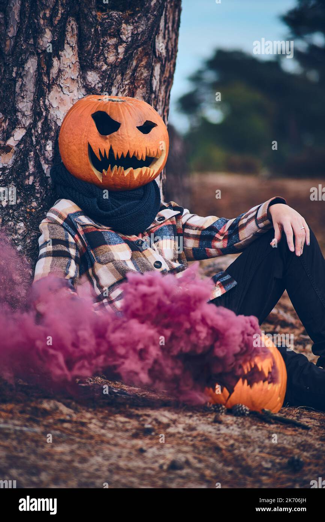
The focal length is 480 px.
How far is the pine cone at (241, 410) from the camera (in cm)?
237.5
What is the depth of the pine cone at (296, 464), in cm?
200.0
